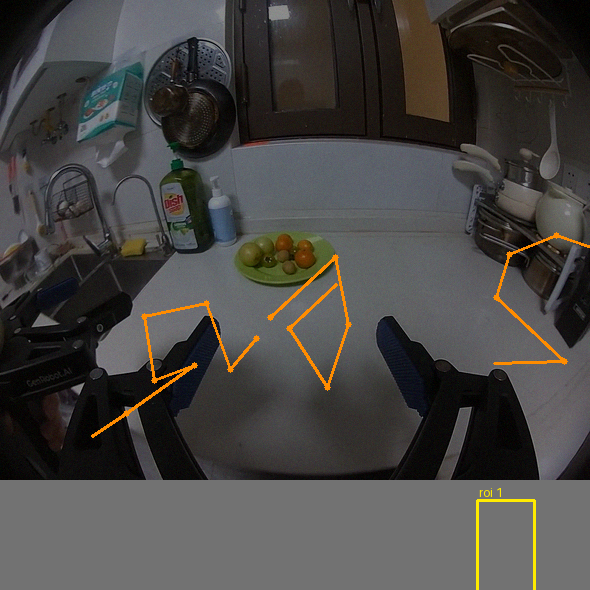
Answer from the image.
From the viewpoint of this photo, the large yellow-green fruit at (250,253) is 46.3 centimeters away.
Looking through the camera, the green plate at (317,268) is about 45.5 centimeters away.
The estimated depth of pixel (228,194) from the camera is 61.3 centimeters.
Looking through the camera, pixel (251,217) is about 64.1 centimeters away.
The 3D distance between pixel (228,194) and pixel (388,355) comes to 61.1 centimeters.
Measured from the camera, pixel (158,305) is 39.0 centimeters away.
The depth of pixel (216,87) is 43.0 centimeters.
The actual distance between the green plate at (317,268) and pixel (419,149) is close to 43.0 centimeters.
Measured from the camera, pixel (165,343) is 30.9 centimeters away.
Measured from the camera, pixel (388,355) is 9.8 centimeters away.
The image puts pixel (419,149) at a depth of 50.8 centimeters.
